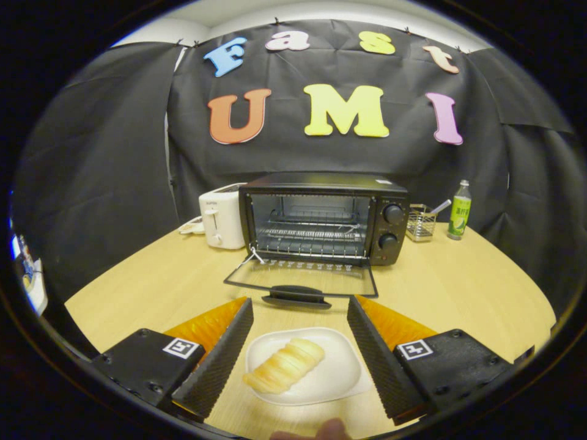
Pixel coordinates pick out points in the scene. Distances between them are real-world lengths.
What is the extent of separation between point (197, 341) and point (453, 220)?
687 millimetres

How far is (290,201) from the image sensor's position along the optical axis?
618 millimetres

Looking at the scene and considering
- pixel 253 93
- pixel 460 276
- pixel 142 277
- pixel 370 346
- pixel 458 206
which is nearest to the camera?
pixel 370 346

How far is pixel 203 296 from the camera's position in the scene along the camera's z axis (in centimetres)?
32.0

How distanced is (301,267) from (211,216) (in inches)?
10.48

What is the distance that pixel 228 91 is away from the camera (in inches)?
28.59

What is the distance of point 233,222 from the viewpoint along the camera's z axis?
0.472m

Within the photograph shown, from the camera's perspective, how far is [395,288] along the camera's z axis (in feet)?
1.014

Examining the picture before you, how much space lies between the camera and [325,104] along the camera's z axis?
2.298 ft

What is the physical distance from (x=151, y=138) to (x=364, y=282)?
1.095 metres

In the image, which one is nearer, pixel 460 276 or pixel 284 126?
pixel 460 276

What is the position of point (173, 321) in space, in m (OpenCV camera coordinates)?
(-0.207, 0.194, 0.242)

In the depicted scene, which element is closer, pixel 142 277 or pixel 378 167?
pixel 142 277

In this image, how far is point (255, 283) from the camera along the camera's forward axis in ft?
1.182

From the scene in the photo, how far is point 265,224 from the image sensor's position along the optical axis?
504 mm

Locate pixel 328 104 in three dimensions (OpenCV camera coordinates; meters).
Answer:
(0.142, -0.576, 0.698)

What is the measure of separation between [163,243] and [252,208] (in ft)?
1.297

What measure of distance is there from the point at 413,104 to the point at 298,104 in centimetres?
53.1

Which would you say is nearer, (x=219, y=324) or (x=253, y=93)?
(x=219, y=324)

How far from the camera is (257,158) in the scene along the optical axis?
80.1 cm

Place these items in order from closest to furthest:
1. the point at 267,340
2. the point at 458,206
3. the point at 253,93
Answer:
the point at 267,340 < the point at 458,206 < the point at 253,93

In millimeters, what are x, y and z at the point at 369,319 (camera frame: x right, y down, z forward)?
(46, 71, 101)

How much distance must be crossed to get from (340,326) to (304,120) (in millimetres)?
827
